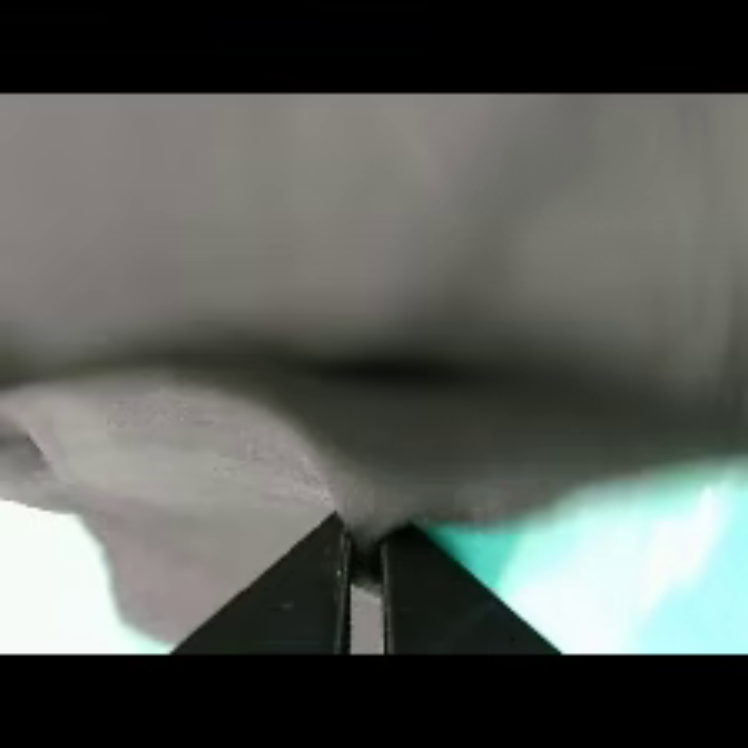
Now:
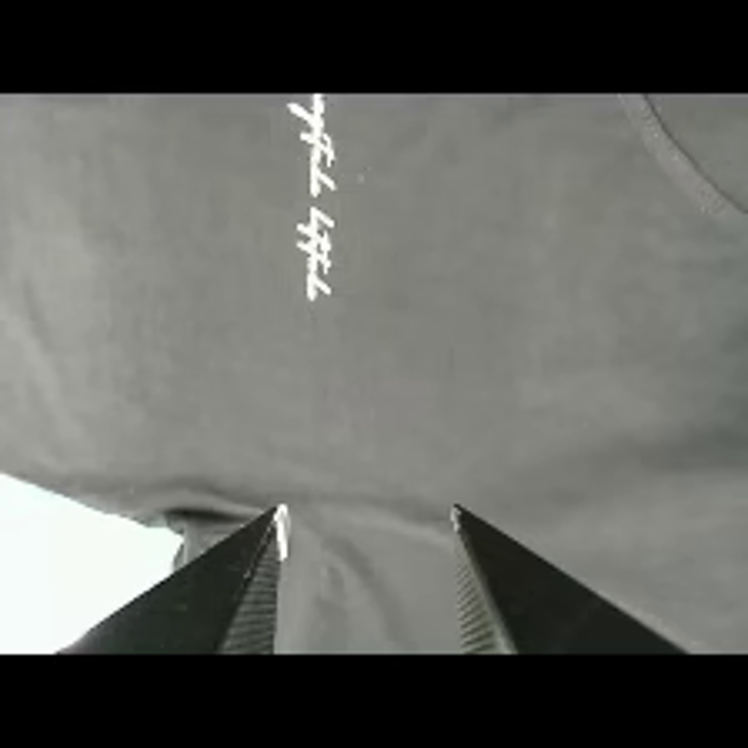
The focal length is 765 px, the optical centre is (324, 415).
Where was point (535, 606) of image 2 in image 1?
on the gripper
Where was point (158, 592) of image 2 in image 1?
on the gripper
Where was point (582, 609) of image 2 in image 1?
on the gripper
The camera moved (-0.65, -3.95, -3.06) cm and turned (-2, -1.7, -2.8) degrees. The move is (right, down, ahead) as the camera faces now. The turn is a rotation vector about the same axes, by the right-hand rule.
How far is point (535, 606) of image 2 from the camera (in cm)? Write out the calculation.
Match in image 1: it moves with the camera, so can't triangulate
Depth by eye: about 12.0 cm
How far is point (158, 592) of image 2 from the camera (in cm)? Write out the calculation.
Match in image 1: it moves with the camera, so can't triangulate
Depth by eye: about 12.1 cm
